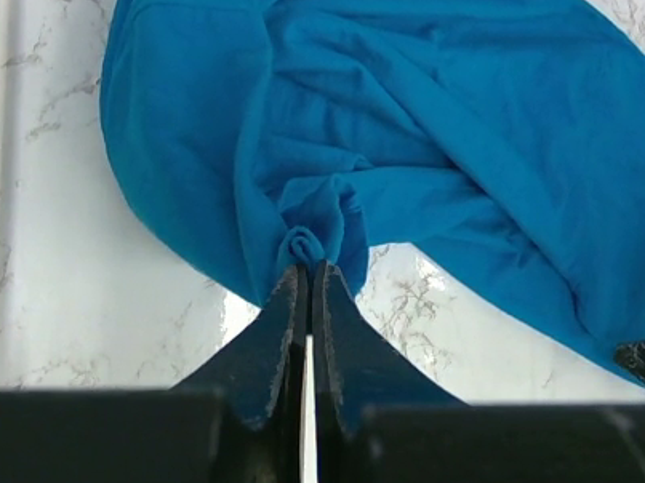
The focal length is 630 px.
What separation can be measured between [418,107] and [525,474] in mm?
327

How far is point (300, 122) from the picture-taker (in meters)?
0.331

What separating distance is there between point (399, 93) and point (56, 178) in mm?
182

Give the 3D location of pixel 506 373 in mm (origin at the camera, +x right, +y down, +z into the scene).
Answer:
(116, 83, 402)

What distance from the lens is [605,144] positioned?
42.8 cm

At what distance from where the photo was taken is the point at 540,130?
40.2 centimetres

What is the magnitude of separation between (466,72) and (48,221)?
0.817 feet

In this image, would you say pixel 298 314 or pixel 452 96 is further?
pixel 452 96

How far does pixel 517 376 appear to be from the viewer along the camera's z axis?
0.406 meters

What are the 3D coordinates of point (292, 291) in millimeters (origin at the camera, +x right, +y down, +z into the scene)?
(-6, 10, 122)

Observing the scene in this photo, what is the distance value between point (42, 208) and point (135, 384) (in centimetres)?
9.5

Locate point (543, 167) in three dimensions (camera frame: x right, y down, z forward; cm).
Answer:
(14.1, -4.8, 39.8)

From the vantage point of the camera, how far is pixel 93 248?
29.8cm

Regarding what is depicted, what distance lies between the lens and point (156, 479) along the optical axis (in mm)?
32

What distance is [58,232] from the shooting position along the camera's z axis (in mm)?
292

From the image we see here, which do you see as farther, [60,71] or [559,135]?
[559,135]

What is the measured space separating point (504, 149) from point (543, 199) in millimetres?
44

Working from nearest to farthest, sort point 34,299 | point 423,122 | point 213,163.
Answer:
point 213,163 < point 34,299 < point 423,122

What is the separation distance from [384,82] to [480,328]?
164mm

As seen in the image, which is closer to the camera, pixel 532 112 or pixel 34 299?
pixel 34 299

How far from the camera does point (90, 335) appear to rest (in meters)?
0.298

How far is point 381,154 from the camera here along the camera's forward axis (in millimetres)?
349

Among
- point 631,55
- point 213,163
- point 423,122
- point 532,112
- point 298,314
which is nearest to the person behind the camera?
point 298,314
